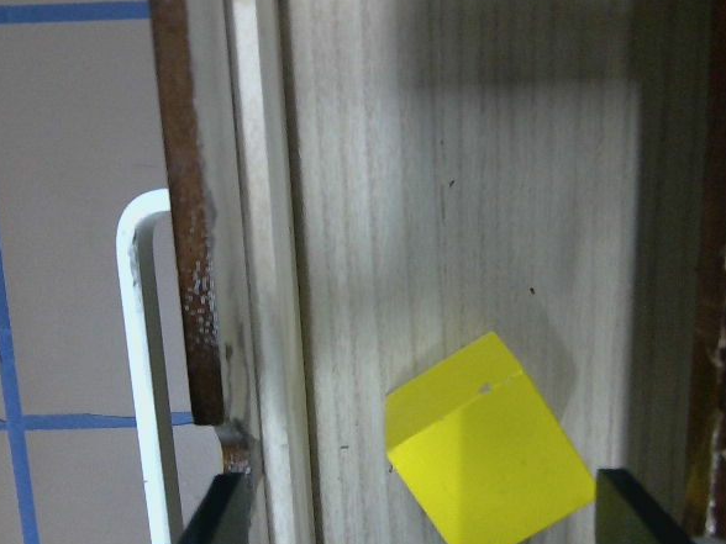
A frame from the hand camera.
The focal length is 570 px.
Estimate the distance between the camera and the surface at <11, 333>. Answer in cm.
Answer:
Maybe 37.9 cm.
the surface at <30, 519> vs the surface at <378, 297>, which is further away
Answer:
The surface at <30, 519> is further.
I want to know how far the surface at <69, 72> is from the camera. Answer in cm.
Answer:
It's 35.6 cm away.
nearer the camera? the surface at <499, 89> or the surface at <180, 59>
Answer:
Going with the surface at <180, 59>.
